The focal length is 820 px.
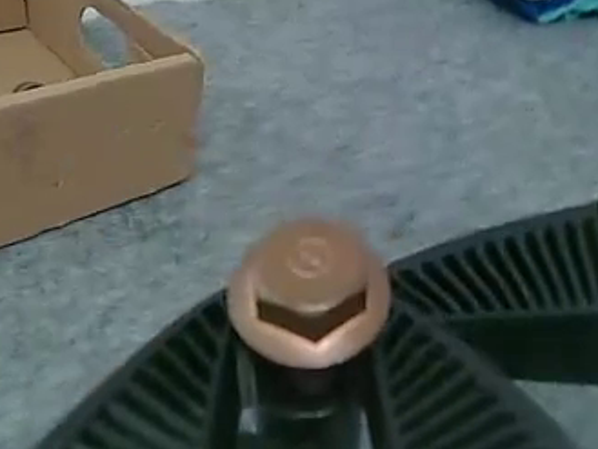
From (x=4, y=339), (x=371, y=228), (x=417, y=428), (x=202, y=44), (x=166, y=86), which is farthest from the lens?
(x=202, y=44)

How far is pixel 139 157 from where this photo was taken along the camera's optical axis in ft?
1.22

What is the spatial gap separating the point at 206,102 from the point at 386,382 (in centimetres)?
37.8

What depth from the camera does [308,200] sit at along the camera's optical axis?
40.3 centimetres

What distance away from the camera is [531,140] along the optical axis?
47.4 centimetres

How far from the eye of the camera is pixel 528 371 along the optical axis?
137 mm

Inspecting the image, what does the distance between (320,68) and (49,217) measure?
21.8 centimetres

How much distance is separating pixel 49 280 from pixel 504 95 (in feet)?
1.01

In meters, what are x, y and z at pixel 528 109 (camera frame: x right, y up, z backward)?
(0.143, 0.071, -0.501)

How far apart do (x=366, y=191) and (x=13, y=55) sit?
0.736 ft

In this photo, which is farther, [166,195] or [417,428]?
[166,195]

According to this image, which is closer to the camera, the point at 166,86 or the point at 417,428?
the point at 417,428

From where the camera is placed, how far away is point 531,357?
134 millimetres

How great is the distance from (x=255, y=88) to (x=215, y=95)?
2.6cm

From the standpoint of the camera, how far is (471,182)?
431 mm

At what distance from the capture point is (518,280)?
0.13 m

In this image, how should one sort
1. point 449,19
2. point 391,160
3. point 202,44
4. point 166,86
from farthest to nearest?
1. point 449,19
2. point 202,44
3. point 391,160
4. point 166,86

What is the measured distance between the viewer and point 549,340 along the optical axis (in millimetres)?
130

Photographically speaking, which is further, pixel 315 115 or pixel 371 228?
pixel 315 115

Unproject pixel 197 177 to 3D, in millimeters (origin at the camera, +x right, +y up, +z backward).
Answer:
(-50, 23, -408)

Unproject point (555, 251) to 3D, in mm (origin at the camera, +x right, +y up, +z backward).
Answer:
(42, -5, -134)

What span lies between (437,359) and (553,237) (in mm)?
41

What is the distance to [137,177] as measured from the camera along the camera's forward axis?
37.8 cm
